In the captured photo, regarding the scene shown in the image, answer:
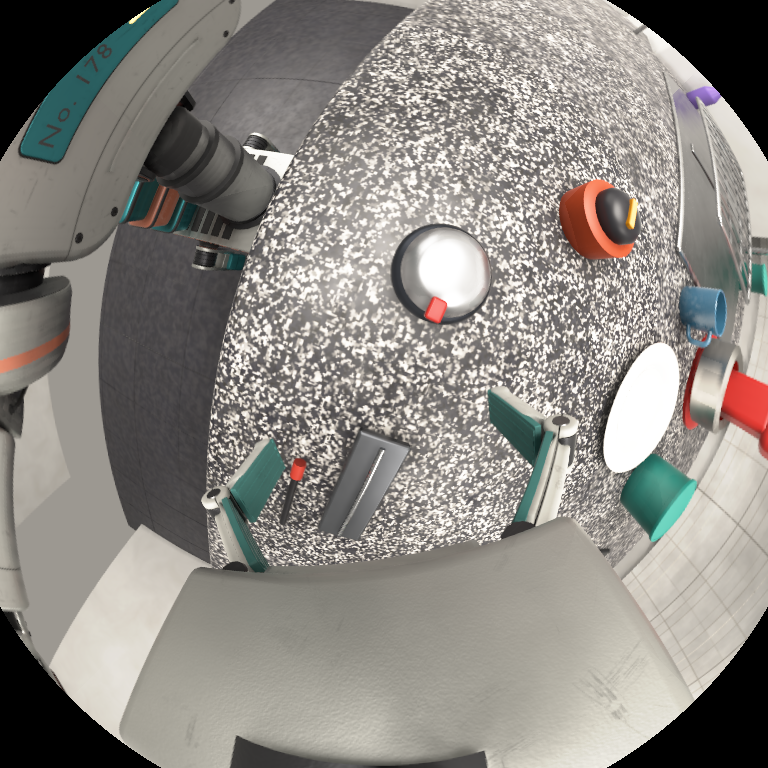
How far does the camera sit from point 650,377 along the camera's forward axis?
31.6 centimetres

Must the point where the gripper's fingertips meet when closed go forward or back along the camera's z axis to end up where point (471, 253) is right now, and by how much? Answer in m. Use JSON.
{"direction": "forward", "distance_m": 0.051}

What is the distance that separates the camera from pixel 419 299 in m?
0.242

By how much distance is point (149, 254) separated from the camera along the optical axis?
1.004m

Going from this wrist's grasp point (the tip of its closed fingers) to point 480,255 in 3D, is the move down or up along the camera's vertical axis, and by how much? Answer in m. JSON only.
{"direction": "up", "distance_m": 0.153}

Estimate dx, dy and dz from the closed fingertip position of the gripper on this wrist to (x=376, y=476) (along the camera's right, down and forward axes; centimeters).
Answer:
(-0.8, 9.0, 16.6)

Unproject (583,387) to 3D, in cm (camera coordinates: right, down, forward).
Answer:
(29.7, 0.5, 32.1)

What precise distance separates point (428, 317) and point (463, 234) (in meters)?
0.091

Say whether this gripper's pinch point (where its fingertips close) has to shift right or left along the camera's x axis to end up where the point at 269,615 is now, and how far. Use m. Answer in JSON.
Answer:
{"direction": "left", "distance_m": 0.020}

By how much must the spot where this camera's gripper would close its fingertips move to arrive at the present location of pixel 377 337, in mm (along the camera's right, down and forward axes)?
(-5, -83, 125)

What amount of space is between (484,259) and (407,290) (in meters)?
0.082

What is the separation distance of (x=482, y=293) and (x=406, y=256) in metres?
0.081

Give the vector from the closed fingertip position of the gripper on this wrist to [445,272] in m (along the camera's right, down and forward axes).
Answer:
(0.058, -0.133, 0.057)

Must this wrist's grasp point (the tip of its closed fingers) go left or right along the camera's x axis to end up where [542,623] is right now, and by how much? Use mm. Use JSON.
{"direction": "right", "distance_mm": 26}

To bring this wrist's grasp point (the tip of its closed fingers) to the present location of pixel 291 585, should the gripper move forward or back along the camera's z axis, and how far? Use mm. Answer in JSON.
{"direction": "back", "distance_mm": 127}

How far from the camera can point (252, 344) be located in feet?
0.957

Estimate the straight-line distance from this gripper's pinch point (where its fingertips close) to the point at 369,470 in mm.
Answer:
174

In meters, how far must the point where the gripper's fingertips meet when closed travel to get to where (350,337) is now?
0.153

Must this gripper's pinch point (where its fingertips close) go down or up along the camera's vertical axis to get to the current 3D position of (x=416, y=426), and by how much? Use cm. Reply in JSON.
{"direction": "down", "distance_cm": 2.2}

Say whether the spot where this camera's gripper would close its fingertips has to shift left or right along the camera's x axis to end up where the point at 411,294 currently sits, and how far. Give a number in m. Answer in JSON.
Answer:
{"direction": "right", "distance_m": 0.028}
